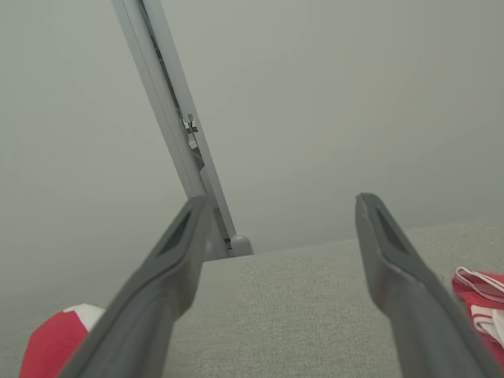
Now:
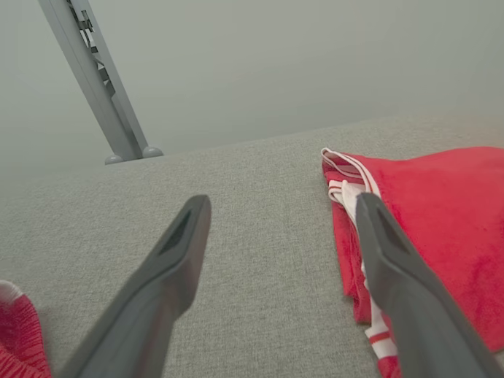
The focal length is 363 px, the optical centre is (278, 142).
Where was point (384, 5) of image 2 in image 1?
[481, 95]
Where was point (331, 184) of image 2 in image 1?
[474, 310]
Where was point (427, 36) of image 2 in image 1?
out of view
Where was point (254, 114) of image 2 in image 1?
[345, 207]
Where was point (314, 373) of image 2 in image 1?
out of view
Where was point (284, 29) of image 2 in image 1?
[376, 123]
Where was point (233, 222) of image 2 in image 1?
[367, 354]
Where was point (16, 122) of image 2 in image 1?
[121, 214]
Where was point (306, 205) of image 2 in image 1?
hidden
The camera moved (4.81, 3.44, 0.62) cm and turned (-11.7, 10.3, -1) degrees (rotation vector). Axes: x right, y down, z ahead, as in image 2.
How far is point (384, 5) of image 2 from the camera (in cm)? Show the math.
In image 1: (481, 95)
Lens distortion: small
Corrected for the turn = (481, 95) rotated by (11.7, -10.3, 1) degrees = (411, 26)
Parallax in x = 411 - 384 = 27 px
Pixels from centre = 411 - 278 = 133 px
Depth = (focal length * move right - pixels from centre * move ahead) / parallax = (363 * 4.81 - 133 * 0.62) / 27 = (1746.03 - 82.46) / 27 = 1663.57 / 27 = 61.6 cm
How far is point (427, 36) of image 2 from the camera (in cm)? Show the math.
In image 1: out of view, so can't triangulate
Depth: about 63.9 cm
